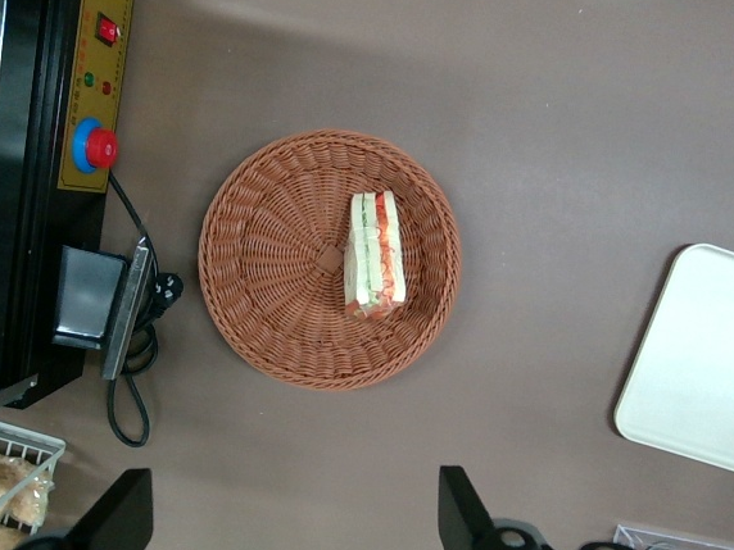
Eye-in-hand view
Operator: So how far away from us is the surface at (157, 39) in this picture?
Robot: 576 millimeters
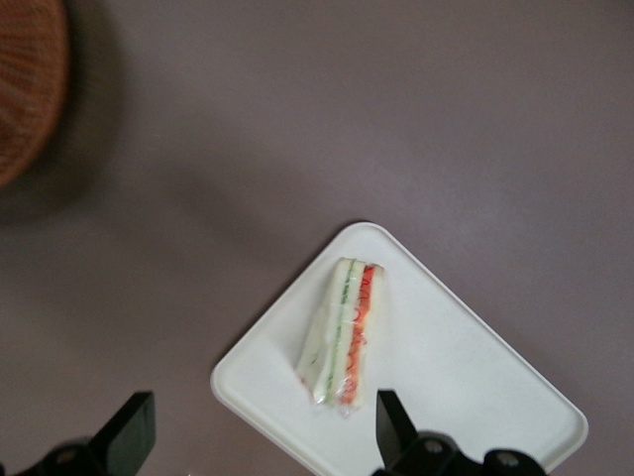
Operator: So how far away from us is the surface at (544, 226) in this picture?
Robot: 396 millimeters
